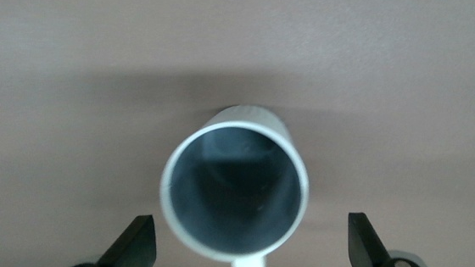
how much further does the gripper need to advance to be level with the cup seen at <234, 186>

Something like 0.11 meters.

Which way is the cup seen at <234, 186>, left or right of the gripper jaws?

Pretty sure it's left.

